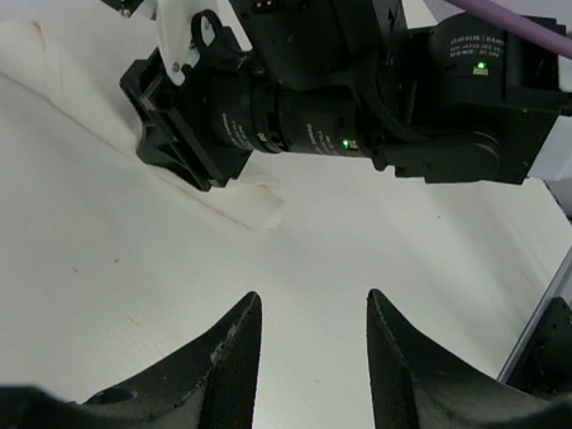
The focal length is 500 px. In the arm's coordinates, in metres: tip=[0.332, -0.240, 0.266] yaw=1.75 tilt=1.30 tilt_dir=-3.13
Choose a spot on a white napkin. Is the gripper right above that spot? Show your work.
White napkin: at (17, 47)
Where the gripper would land: (130, 370)
Error right in the picture: about -0.113 m
Error up in the picture: about 0.216 m
Picture right, in the arm's axes = (cos(yaw), sin(yaw)) = (cos(1.75), sin(1.75)) = (-0.178, 0.984)
Picture up, in the arm's axes = (-sin(yaw), cos(yaw)) = (-0.984, -0.178)
Move = error right * picture right + error up * picture up = -0.113 * (-0.178, 0.984) + 0.216 * (-0.984, -0.178) = (-0.192, -0.150) m
Goal = tip + move = (0.332, -0.240) + (-0.192, -0.150) = (0.140, -0.390) m
Length of the move = sqrt((-0.192)^2 + (-0.150)^2) = 0.244 m
Lined up (within 0.02 m)? 0.244 >= 0.02, so no
